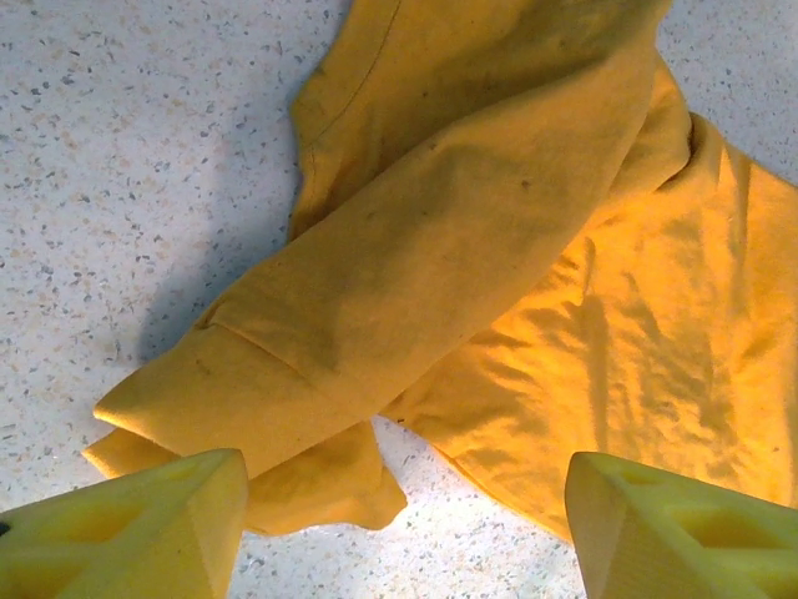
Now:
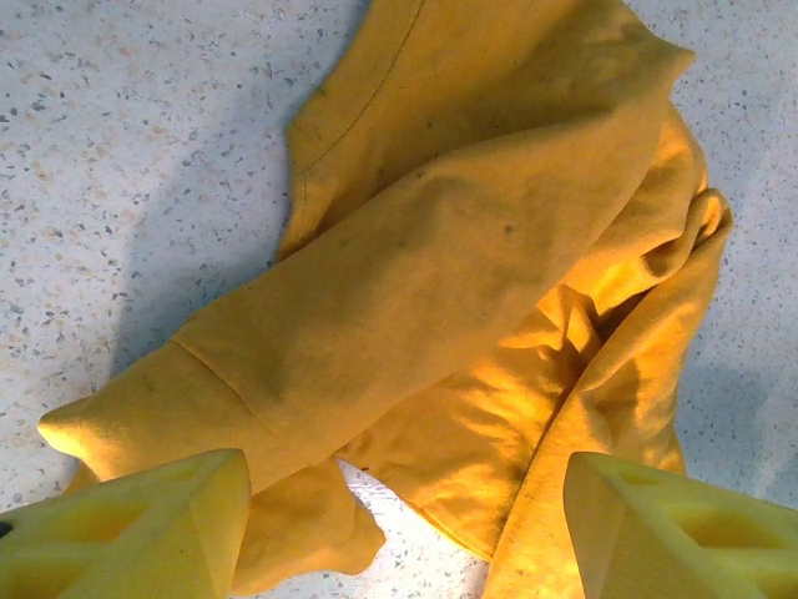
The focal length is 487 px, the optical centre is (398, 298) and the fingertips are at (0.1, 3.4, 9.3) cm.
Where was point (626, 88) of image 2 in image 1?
[613, 37]
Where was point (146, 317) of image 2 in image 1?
[167, 279]
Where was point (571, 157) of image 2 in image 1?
[572, 109]
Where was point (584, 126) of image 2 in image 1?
[579, 78]
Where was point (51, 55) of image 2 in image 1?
[80, 33]
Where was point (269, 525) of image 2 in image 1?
[304, 467]
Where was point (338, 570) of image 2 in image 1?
[358, 524]
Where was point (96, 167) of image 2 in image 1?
[120, 138]
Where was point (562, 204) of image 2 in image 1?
[571, 154]
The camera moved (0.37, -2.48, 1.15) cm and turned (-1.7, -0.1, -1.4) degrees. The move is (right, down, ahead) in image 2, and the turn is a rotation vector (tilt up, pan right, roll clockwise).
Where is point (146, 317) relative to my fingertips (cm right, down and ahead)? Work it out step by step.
In image 1: (167, 279)
Lens distortion: small
With the camera's turn undone = (167, 279) rotated by (1.7, 0.1, 1.4) degrees = (168, 259)
Disparity in y = 259 - 317 = -58 px
Pixels from centre = 259 - 298 = -39 px
Depth = (focal length * move down - pixels from centre * move ahead) / disparity = (487 * (-2.48) - (-39) * 1.15) / (-58) = (-1207.76 - (-44.85)) / (-58) = -1162.91 / (-58) = 20.1 cm
Right of the camera = (x - centre x) * depth / focal length = (146 - 398) * 20.1 / 487 = -10.4 cm
Down from the camera = (y - centre y) * depth / focal length = (317 - 298) * 20.1 / 487 = 0.8 cm
From the fingertips = (right, down, depth) - fingertips = (-10.4, 0.8, 20.1) - (0.1, 3.4, 9.3) = (-10.5, -2.6, 10.8) cm
Between the fingers? no
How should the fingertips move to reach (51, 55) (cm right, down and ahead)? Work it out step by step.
In image 1: (80, 33)
Lens distortion: small
With the camera's turn undone = (80, 33) rotated by (1.7, 0.1, 1.4) degrees = (83, 6)
Disparity in y = 6 - 55 = -49 px
Pixels from centre = 6 - 298 = -292 px
Depth = (focal length * move down - pixels from centre * move ahead) / disparity = (487 * (-2.48) - (-292) * 1.15) / (-49) = (-1207.76 - (-335.8)) / (-49) = -871.96 / (-49) = 17.8 cm
Right of the camera ≈ -12.9 cm
Down from the camera ≈ -9.0 cm
From the fingertips = (right, down, depth) - fingertips = (-12.9, -9.0, 17.8) - (0.1, 3.4, 9.3) = (-13.0, -12.4, 8.5) cm
Between the fingers? no
